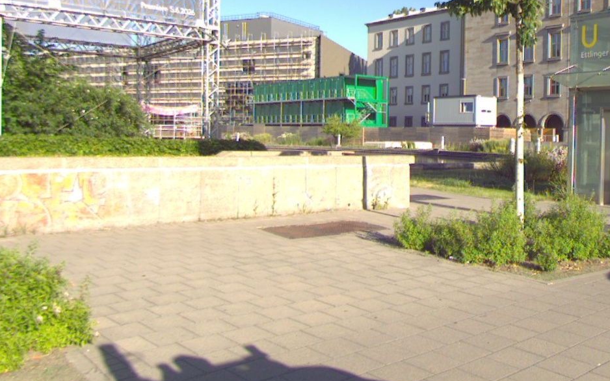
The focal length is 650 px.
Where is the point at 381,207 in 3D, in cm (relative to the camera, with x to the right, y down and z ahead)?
(139, 29, 1153)

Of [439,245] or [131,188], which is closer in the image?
[439,245]

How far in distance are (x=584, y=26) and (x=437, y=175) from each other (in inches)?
266

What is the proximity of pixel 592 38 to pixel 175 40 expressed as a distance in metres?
11.7

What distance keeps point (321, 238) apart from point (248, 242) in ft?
3.11

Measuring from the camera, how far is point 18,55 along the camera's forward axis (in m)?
16.7

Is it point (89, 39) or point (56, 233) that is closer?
point (56, 233)

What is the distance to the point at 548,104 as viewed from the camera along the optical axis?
216 ft

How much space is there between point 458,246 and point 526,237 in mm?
784

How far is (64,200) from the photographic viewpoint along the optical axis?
29.0 feet

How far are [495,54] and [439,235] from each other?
6893cm

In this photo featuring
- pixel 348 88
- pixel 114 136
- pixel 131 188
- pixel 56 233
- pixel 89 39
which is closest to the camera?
pixel 56 233

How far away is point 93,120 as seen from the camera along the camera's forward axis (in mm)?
15604

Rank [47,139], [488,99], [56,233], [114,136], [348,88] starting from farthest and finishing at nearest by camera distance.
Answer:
[348,88], [488,99], [114,136], [47,139], [56,233]

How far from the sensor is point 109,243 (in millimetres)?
7917

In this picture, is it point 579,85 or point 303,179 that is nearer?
point 303,179

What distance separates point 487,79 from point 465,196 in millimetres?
62707

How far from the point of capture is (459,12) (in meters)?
8.29

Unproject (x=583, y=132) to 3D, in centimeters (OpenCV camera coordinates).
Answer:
(644, -127, 1420)

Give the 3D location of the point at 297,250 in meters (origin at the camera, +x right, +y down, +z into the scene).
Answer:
(-0.06, 0.66, 7.58)

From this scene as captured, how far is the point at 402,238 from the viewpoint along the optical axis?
784 centimetres

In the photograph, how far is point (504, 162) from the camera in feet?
61.4

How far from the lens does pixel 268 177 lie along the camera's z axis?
1041 centimetres
